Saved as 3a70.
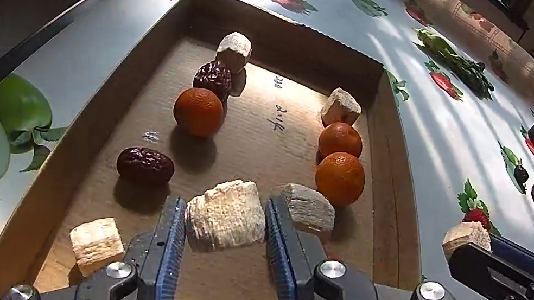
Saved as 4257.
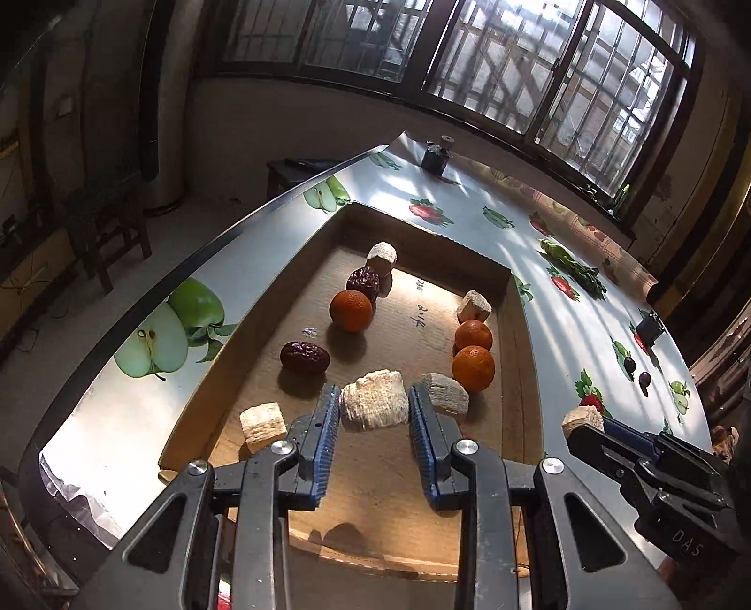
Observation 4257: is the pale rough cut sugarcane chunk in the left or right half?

Left

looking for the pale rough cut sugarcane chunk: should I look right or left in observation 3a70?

Left

